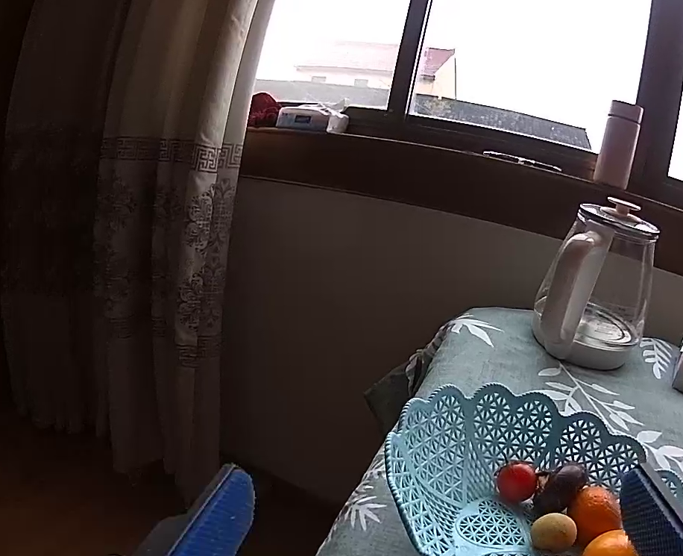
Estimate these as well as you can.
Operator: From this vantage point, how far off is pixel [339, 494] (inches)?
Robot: 41.4 in.
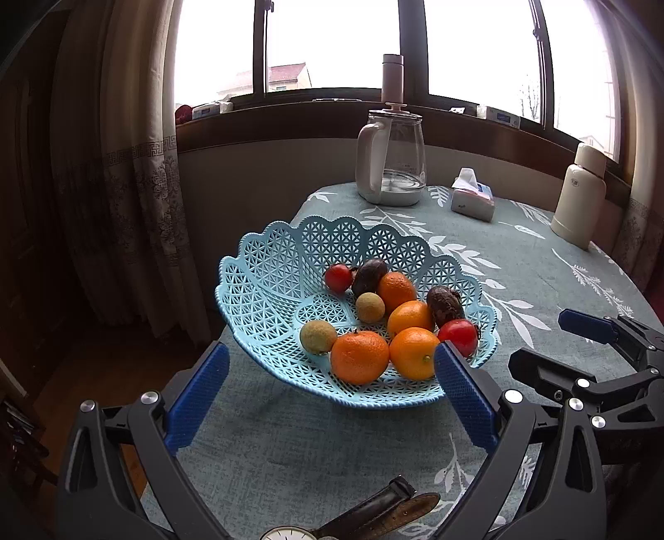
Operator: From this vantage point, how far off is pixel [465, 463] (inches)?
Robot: 4.5 in.
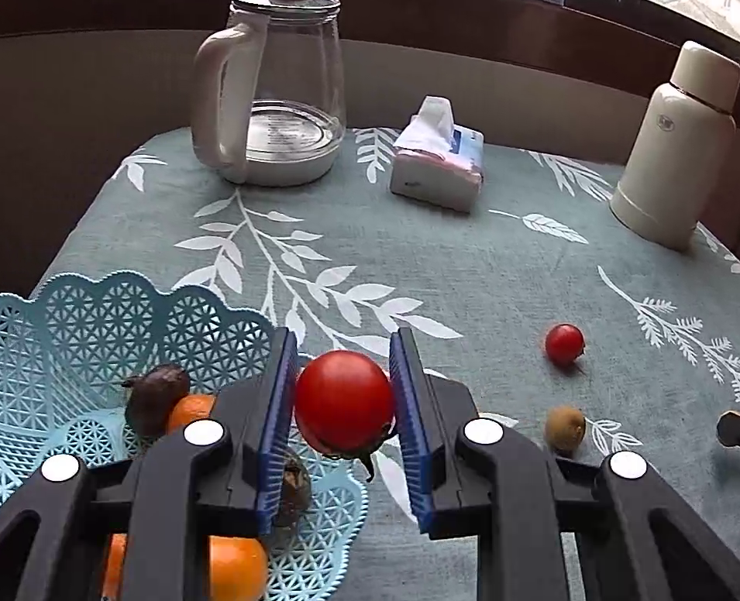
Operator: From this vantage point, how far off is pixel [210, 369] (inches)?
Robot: 10.3 in.
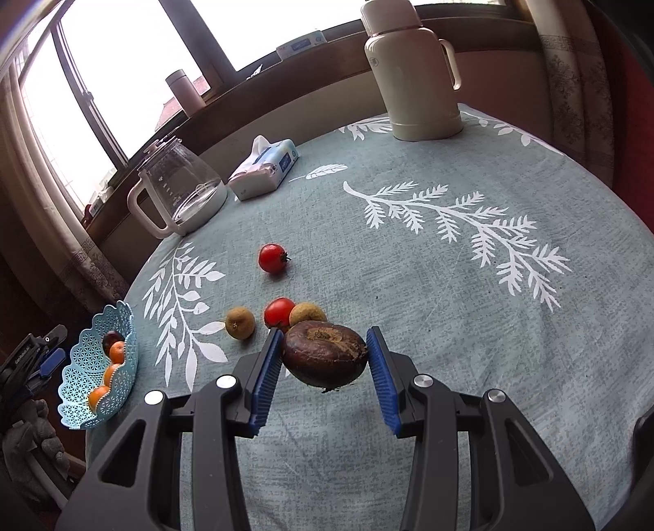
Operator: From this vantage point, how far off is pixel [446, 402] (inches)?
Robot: 2.5 in.
